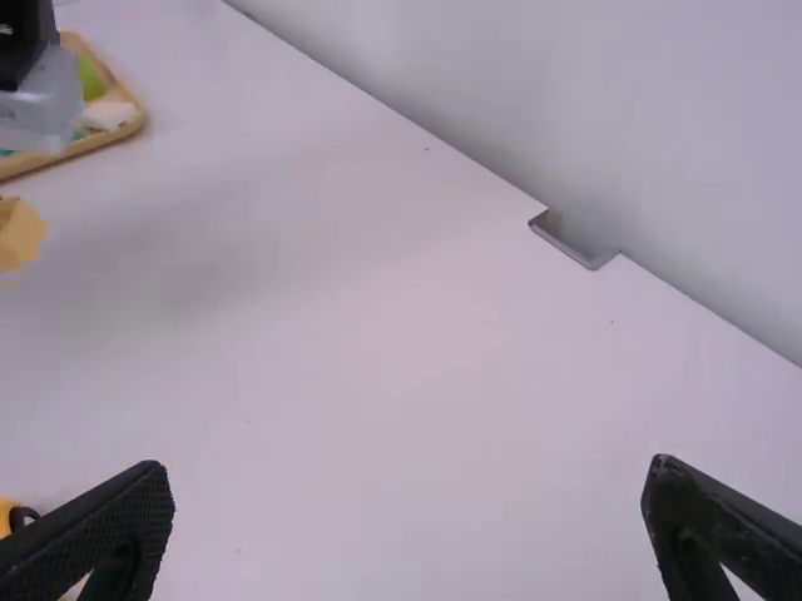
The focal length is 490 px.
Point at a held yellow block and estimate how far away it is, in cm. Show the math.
Location: (19, 236)
Endpoints: (23, 200), (23, 266)
Size in the image = 266 − 200 = 66 px
Actual size ≈ 3.4 cm
Distance from the camera = focal length × actual size ÷ size in the image = 490 × 3.4 ÷ 66 = 25.2 cm
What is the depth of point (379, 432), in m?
0.27
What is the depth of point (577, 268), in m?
0.35
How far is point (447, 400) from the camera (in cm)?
28.2
